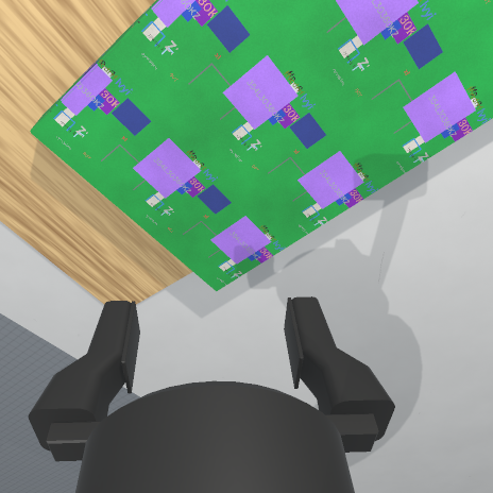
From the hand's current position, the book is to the right.
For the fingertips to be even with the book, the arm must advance 13.7 centimeters.
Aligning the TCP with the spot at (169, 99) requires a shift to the left.
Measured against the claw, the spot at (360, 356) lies right.
